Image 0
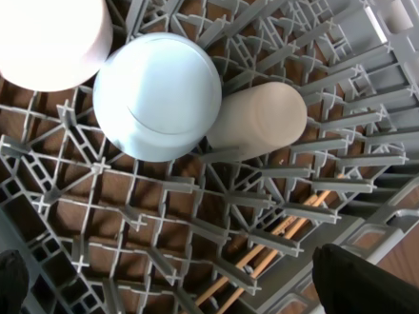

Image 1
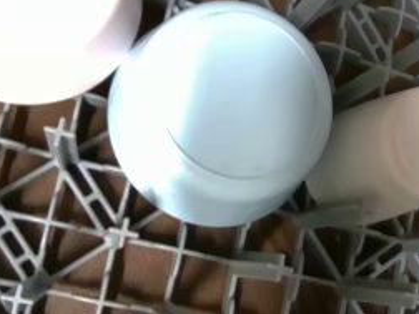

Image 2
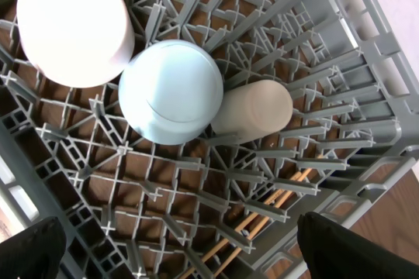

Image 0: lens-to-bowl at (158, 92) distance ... 252 mm.
